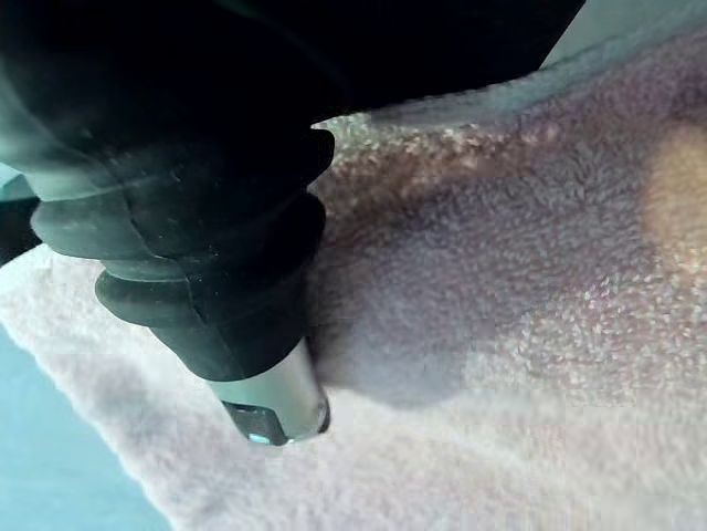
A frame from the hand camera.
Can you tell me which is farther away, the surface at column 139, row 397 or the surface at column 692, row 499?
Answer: The surface at column 139, row 397
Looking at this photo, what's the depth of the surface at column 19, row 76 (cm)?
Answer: 4.8 cm
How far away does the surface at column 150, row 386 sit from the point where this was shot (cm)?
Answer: 13.5 cm
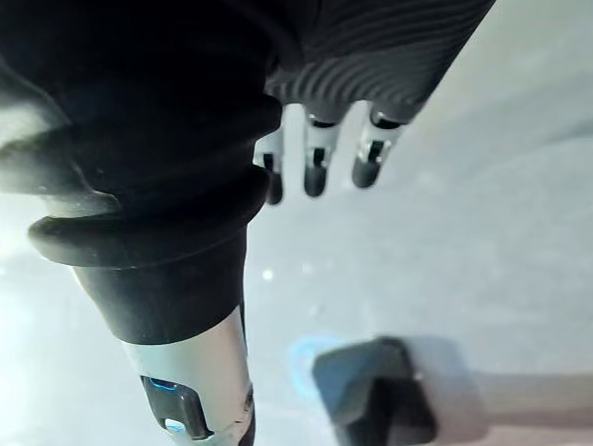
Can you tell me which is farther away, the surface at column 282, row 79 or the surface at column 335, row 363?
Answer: The surface at column 335, row 363
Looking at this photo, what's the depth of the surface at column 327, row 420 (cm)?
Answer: 23.3 cm
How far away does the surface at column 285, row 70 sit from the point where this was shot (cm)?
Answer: 7.5 cm
